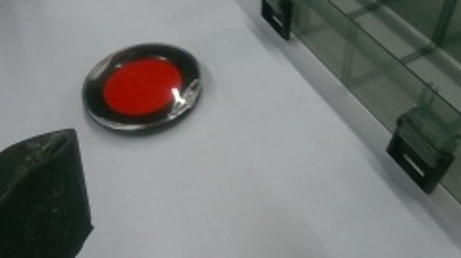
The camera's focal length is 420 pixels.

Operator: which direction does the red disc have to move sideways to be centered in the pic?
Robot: right
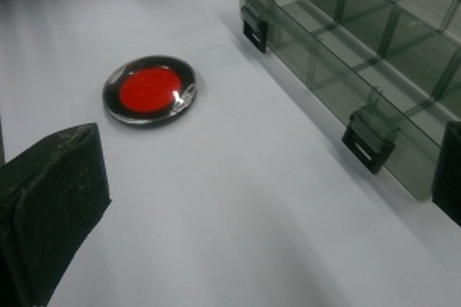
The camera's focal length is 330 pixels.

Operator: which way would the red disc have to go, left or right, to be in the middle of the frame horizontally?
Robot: right
